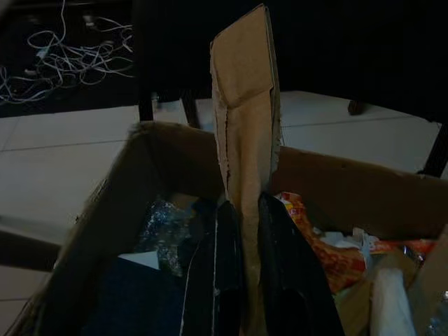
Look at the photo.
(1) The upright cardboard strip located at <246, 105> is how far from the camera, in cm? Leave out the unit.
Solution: 12
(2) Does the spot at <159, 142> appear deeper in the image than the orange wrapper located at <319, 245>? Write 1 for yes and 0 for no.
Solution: 1
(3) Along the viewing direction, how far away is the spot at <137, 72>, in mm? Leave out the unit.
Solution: 423
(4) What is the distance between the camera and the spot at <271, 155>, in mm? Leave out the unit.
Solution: 110
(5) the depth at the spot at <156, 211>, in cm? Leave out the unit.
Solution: 43
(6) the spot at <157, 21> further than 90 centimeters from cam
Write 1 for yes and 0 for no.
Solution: 0
